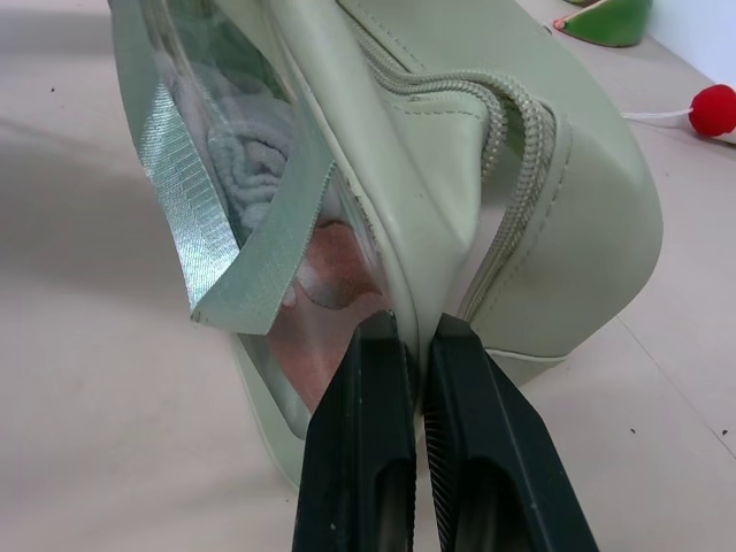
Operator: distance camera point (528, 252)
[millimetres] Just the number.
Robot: 107
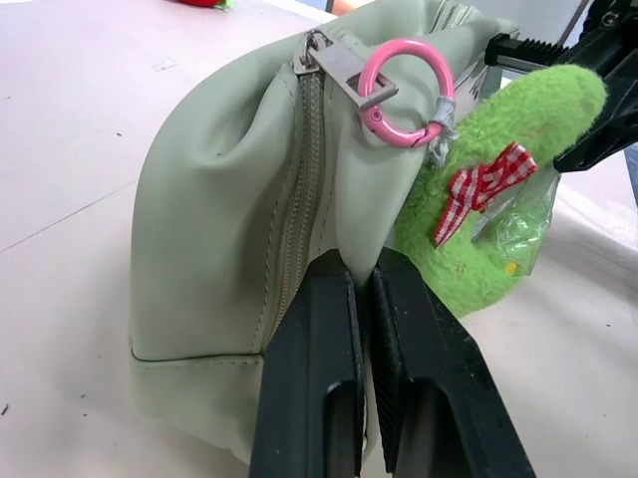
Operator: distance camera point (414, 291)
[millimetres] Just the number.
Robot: 70
